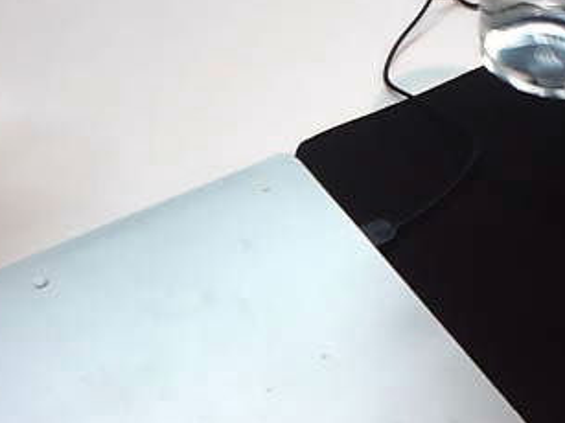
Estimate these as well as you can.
**By how much does the camera's distance to point column 135, row 45 exceed its distance to point column 558, row 394?**
6.4 in

**Along the viewing direction, how far away is point column 10, row 344?**
14.7 in

**closer one? point column 389, row 83 / point column 415, row 241**
point column 415, row 241

**Guess how far point column 146, row 181 is from the lens.**
18.1 in

**Distance from camera to point column 32, row 236: does it exceed 27 in?**
no

